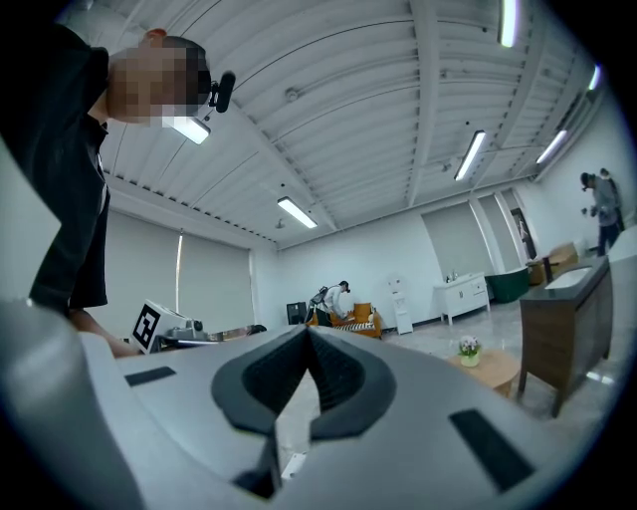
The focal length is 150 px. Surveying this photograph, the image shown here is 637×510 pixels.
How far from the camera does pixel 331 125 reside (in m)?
1.41

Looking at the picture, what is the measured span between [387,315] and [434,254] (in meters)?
1.81

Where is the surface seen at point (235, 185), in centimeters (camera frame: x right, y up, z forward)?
(-114.1, 107.6, 208.1)

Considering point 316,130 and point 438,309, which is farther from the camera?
point 438,309

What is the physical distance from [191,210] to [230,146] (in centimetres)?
154.6

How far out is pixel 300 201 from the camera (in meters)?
2.80

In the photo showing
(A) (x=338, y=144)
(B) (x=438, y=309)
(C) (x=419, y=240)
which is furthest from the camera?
(C) (x=419, y=240)

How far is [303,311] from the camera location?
3772mm

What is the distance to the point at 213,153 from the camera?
1.46m

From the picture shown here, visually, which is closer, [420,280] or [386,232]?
[420,280]

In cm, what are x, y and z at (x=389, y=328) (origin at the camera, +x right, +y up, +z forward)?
(187.9, -170.7, 301.6)

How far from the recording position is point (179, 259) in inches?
86.04

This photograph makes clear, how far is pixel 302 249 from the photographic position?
14.449 feet

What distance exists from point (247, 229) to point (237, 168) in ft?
6.17

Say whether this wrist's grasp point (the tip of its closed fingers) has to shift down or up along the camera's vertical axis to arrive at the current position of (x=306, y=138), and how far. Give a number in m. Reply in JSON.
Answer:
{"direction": "up", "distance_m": 1.466}

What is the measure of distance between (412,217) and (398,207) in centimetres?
46.0

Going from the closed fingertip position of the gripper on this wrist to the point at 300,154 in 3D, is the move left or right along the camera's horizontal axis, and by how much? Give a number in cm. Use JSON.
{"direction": "left", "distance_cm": 10.7}

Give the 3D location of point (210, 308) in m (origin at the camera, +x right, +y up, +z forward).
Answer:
(-1.900, -1.041, 2.510)

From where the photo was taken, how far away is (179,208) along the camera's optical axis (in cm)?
206.0

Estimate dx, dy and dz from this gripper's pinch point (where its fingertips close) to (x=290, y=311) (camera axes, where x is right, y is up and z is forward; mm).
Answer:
(-480, -1440, 3677)

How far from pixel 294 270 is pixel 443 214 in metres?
4.35

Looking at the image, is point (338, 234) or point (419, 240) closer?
point (419, 240)

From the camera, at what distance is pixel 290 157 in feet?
5.88

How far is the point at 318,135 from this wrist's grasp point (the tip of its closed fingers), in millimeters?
2072

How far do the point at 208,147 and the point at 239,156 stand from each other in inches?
15.84

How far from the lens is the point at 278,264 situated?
455.6 centimetres

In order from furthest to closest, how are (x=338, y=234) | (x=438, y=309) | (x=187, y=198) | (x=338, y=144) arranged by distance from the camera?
(x=338, y=234)
(x=438, y=309)
(x=187, y=198)
(x=338, y=144)
